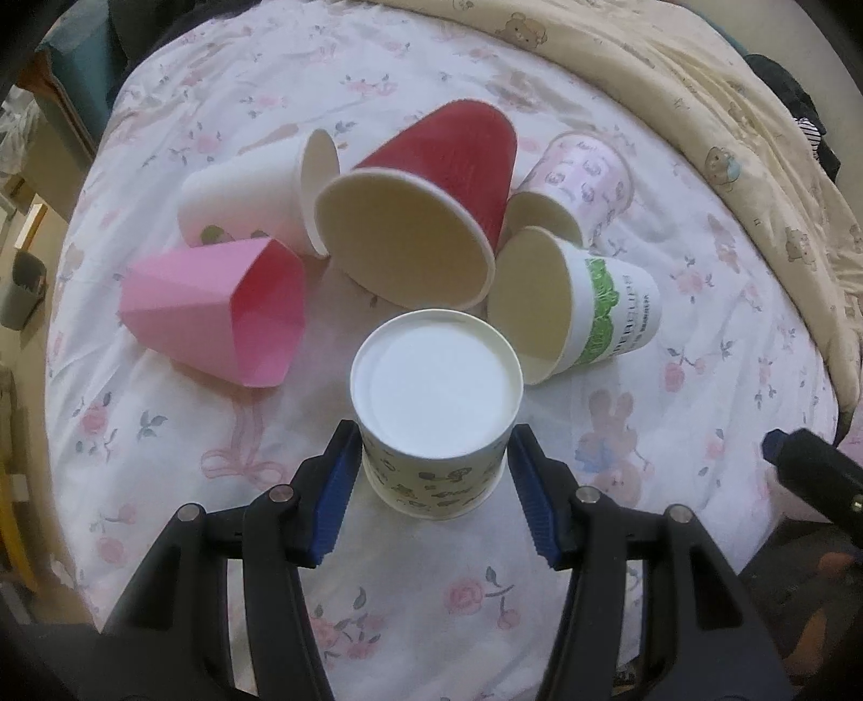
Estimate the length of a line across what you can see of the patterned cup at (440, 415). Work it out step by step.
Real size ≈ 4.7 cm
Edges: (349, 390), (510, 434)
Size in the image = sqrt((510 - 349)^2 + (434 - 390)^2) = 167 px
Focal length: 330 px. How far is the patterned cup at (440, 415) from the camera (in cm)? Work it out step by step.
Depth = focal length * real size / size in the image = 330 * 4.7 / 167 = 9.3 cm
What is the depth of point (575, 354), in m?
0.132
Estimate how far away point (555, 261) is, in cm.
12.6
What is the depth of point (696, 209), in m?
0.238
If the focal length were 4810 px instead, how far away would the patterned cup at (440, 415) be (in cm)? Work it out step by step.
Depth = focal length * real size / size in the image = 4810 * 4.7 / 167 = 135.4 cm
